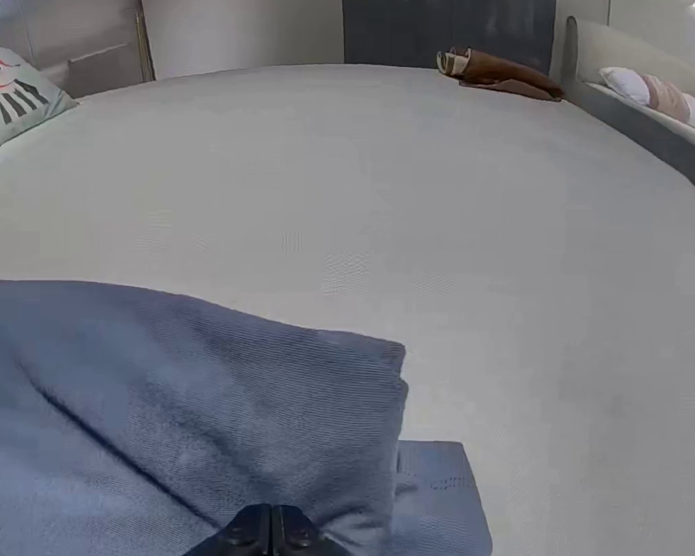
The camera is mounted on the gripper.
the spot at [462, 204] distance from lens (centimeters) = 30
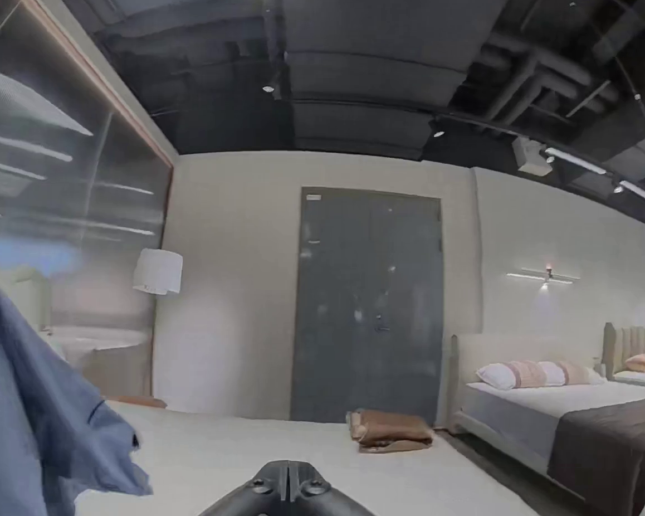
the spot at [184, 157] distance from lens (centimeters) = 329
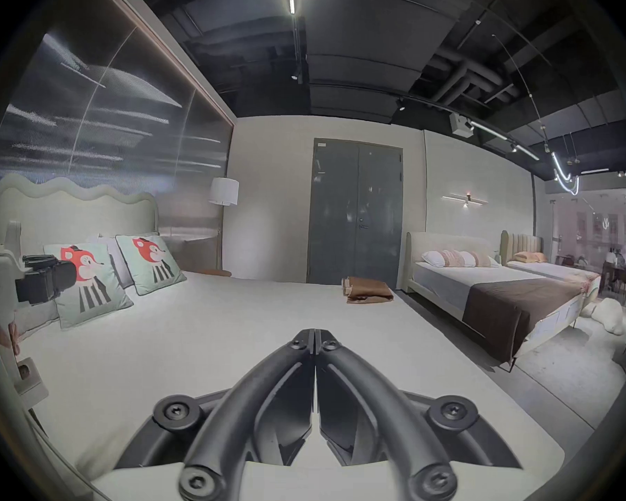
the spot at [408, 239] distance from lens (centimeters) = 290
